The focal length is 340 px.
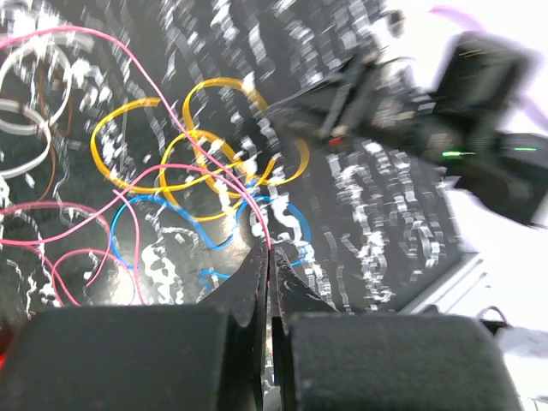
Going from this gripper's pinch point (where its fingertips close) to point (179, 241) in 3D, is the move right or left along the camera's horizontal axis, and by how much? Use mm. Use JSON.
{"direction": "left", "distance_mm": 98}

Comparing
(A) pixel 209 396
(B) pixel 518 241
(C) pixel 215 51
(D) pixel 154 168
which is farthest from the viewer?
(B) pixel 518 241

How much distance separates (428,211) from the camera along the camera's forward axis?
61.5 cm

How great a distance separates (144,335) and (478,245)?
2.634ft

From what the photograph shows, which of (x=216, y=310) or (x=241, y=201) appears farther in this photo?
(x=241, y=201)

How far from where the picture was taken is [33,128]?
0.948 ft

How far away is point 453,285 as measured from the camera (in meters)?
0.621

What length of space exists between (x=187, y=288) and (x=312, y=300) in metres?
0.287

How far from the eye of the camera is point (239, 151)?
15.87 inches

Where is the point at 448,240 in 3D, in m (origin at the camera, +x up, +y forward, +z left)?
(-0.061, 0.639, -0.334)

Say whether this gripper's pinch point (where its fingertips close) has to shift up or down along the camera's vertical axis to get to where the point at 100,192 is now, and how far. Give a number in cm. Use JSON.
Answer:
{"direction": "up", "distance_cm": 3.5}

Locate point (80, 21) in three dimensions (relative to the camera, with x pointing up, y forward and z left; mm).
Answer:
(183, 324, 191)

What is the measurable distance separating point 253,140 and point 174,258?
6.82 inches

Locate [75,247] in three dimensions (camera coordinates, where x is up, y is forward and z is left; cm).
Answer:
(-3.5, 29.4, 17.7)

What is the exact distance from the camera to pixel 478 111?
0.287m

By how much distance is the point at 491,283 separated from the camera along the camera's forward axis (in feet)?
2.304

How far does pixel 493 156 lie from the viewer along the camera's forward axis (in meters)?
0.288

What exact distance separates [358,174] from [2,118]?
43.2 cm

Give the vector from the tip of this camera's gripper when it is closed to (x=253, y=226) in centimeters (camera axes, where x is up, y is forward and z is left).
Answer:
(-0.2, 25.0, 2.5)

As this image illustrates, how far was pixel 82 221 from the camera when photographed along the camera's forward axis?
0.984 ft

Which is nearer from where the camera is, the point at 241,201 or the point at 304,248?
the point at 241,201

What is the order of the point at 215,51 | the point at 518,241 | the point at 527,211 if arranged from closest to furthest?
1. the point at 527,211
2. the point at 215,51
3. the point at 518,241

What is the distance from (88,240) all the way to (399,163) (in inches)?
19.35

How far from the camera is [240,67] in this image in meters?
0.423

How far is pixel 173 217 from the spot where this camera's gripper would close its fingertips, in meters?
0.224

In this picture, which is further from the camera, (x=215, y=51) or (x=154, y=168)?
(x=215, y=51)

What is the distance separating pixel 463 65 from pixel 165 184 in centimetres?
29.8
